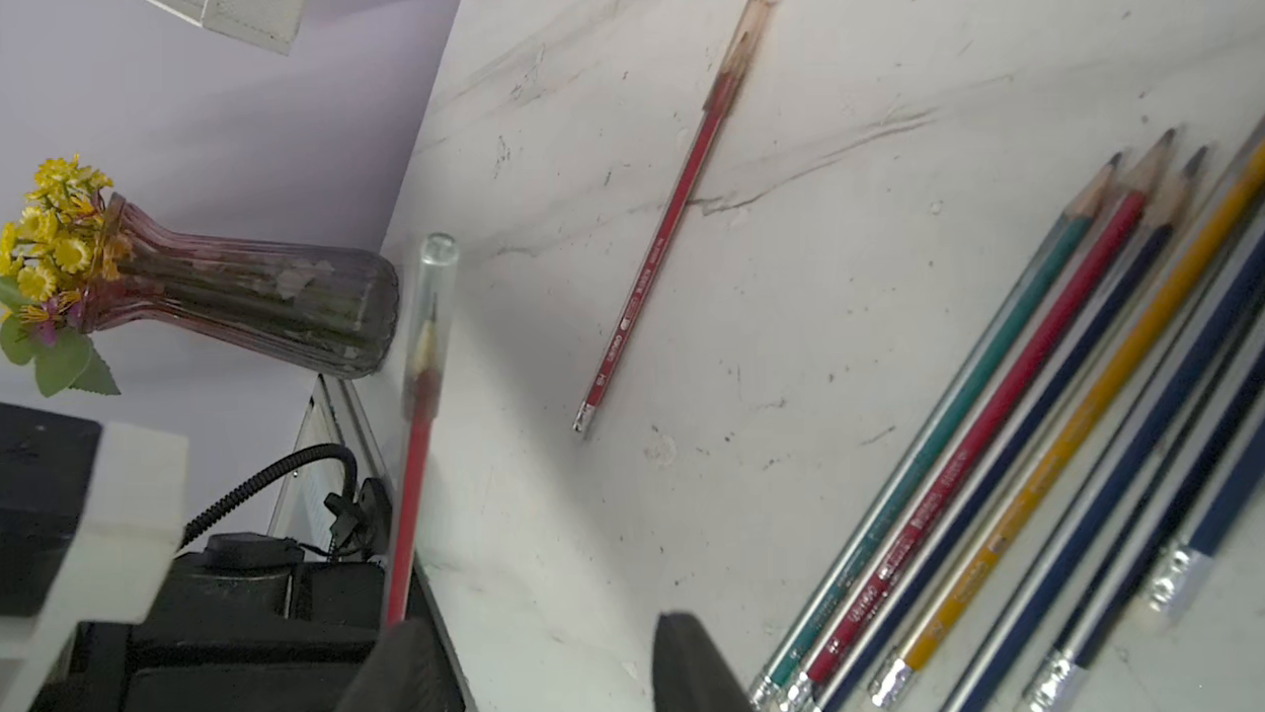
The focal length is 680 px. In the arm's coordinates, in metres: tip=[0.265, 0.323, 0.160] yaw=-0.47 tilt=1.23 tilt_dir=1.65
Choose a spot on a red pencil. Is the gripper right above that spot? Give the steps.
Red pencil: pixel (759, 7)
Where the gripper would land: (1017, 651)
Error right in the image ≈ -0.030 m
Error up in the image ≈ 0.220 m
Image right, in the arm's axes = (cos(yaw), sin(yaw)) = (cos(-0.47), sin(-0.47)) = (0.892, -0.453)
Image up, in the arm's axes = (-sin(yaw), cos(yaw)) = (0.453, 0.892)
Move = error right · image right + error up · image up = -0.030 · (0.892, -0.453) + 0.220 · (0.453, 0.892) = (0.073, 0.210) m
Target = tip + move = (0.265, 0.323) + (0.073, 0.210) = (0.338, 0.533) m
Distance to move = √(0.073² + 0.210²) = 0.222 m
Lined up (within 0.02 m)? 0.222 ≥ 0.02, so no
